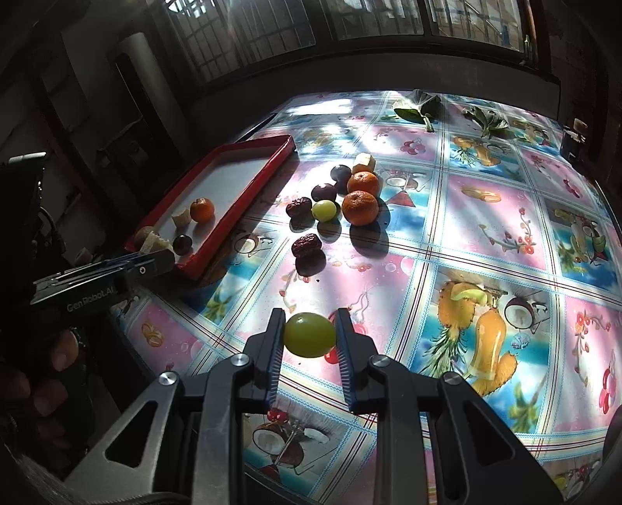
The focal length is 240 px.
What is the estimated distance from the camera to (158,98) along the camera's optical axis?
4.252 feet

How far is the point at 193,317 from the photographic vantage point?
0.731ft

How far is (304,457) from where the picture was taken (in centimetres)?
11.7

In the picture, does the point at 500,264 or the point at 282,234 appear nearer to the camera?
the point at 500,264

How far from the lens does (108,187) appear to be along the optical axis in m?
1.31

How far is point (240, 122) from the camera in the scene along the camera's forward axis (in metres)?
1.60

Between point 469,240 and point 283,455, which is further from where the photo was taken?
point 469,240

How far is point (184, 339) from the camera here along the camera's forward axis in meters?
0.20

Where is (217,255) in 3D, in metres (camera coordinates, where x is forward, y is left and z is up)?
(0.274, 0.109, 0.001)

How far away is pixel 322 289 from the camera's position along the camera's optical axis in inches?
8.14

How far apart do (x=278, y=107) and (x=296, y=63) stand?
852 millimetres

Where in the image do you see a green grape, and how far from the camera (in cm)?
(310, 335), 10.6 cm

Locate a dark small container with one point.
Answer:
(573, 140)

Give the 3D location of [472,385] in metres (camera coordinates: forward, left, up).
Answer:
(0.119, -0.114, -0.090)

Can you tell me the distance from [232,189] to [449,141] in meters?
0.37

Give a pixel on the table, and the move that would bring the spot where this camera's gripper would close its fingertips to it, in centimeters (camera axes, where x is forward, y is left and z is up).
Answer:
(485, 232), offset (6.3, -17.8, 6.0)

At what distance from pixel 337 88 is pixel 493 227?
1.38 metres

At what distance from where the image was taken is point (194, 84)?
1.54 metres

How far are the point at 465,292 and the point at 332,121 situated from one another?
44.4 cm

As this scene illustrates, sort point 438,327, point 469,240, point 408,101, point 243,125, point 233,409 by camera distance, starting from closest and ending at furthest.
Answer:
point 233,409, point 438,327, point 469,240, point 408,101, point 243,125
